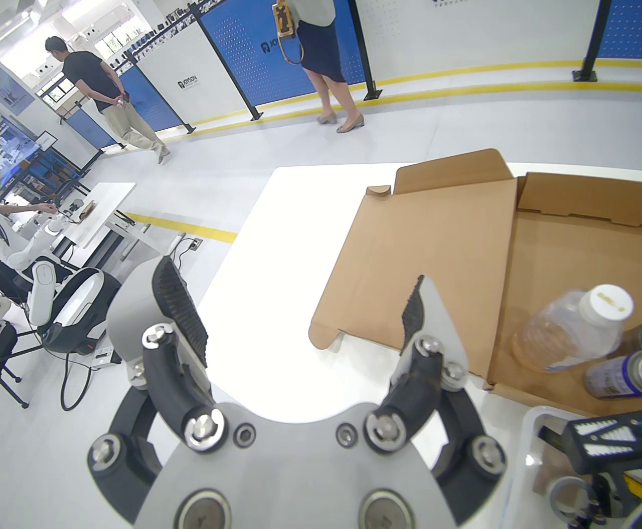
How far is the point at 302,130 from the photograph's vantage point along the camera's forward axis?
7.462 feet

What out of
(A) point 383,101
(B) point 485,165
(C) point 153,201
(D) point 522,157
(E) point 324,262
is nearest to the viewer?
(B) point 485,165

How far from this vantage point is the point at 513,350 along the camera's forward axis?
1.028 ft

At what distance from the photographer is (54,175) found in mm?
4085

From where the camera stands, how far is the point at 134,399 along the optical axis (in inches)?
3.06

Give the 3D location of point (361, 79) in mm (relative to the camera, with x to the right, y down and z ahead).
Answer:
(518, -1687, 2087)

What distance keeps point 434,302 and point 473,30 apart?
2356mm

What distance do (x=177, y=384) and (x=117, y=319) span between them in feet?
0.131

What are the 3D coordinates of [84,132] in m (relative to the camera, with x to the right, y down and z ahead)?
(-4.528, -2.780, 4.600)

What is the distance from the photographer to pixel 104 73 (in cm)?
226.9

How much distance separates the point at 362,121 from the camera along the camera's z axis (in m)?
1.939

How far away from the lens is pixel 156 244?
7.413 ft

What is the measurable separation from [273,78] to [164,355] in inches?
122.24

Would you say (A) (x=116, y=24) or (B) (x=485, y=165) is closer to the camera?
(B) (x=485, y=165)

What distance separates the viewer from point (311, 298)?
1.574ft

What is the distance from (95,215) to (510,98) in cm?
305.0

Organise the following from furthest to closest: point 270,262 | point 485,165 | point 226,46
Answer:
1. point 226,46
2. point 270,262
3. point 485,165

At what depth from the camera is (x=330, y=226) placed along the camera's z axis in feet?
1.775

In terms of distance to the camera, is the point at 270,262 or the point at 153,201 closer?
the point at 270,262

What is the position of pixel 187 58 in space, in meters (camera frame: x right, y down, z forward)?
(-1.320, -2.378, 2.578)

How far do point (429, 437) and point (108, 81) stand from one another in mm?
3721

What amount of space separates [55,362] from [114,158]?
433.0 cm
